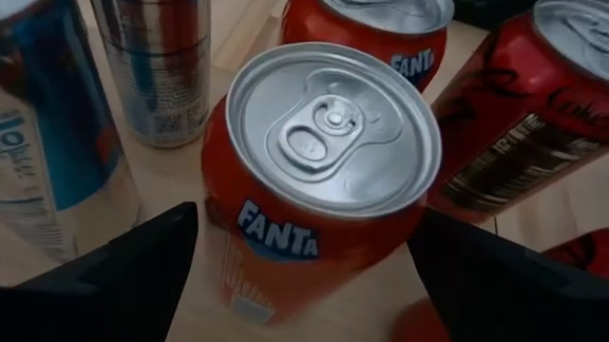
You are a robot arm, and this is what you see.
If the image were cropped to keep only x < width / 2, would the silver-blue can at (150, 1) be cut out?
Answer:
no
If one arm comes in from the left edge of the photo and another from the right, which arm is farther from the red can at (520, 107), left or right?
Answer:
left
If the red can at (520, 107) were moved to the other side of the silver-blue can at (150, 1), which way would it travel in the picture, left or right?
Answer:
left
